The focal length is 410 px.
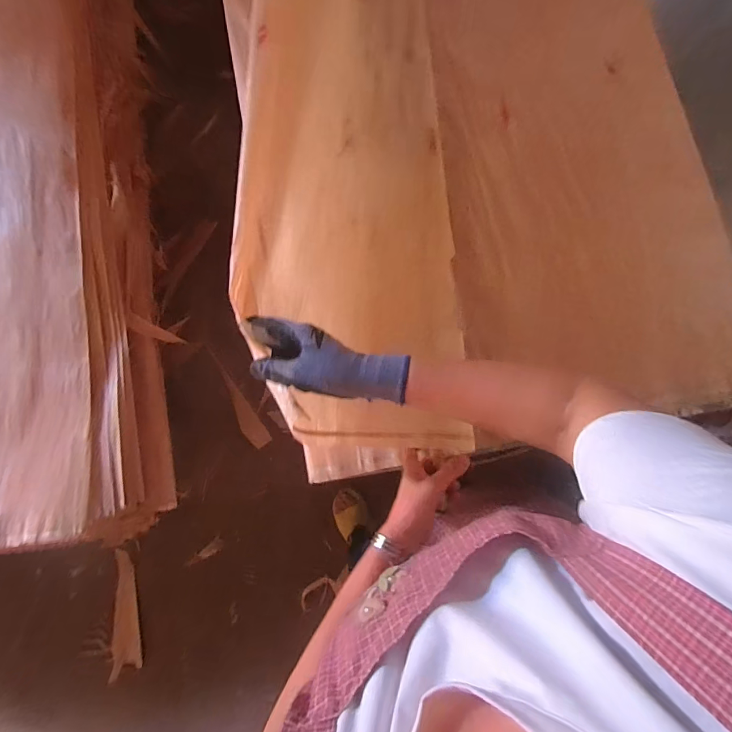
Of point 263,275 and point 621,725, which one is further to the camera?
point 263,275

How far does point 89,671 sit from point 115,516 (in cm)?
82.4

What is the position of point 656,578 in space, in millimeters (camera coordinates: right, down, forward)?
(137, 100, 193)

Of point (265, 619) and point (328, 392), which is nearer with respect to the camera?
point (328, 392)

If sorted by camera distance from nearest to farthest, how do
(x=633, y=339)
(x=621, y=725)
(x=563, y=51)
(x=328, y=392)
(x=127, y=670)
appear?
(x=621, y=725) → (x=328, y=392) → (x=633, y=339) → (x=563, y=51) → (x=127, y=670)

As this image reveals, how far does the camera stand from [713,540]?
0.595 ft

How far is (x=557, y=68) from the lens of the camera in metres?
0.69

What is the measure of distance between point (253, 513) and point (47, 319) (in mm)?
791

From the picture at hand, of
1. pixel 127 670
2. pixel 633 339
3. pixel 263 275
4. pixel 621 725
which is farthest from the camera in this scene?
pixel 127 670

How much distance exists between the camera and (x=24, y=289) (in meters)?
0.95

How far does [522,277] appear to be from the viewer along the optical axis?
63.4cm

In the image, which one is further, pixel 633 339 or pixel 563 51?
pixel 563 51

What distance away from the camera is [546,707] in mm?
181

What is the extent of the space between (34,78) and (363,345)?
115.7cm

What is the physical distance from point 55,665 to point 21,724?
0.677 feet

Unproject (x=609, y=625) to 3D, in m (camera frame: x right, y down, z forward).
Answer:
(0.118, 0.125, 0.199)

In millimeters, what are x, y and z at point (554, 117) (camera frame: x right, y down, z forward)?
(308, -405, 671)

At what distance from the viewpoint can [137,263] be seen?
3.531 feet

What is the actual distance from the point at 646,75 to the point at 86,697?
2.13 metres

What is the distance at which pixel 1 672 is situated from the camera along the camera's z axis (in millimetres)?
1331

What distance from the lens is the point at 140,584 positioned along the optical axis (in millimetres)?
1270

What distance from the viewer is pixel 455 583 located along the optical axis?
268 mm

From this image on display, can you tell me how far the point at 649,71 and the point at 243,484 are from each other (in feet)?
4.57
